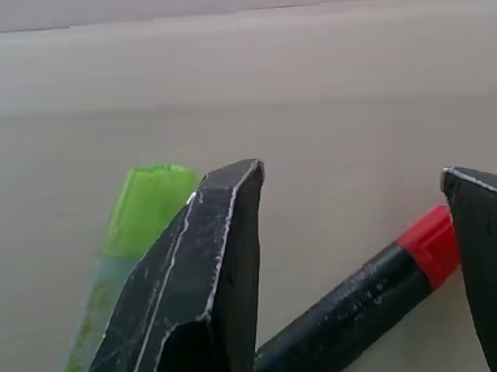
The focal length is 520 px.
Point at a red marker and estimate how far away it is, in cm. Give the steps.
Pixel: (333, 333)
Opposite edges: (341, 283), (382, 333)
Size in the image = sqrt((382 - 341)^2 + (333 - 283)^2) = 65 px
True size ≈ 1.5 cm
Distance = focal length * true size / size in the image = 520 * 1.5 / 65 = 12.0 cm
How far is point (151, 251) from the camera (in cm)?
6.9
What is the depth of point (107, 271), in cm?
13.2
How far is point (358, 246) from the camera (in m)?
0.132
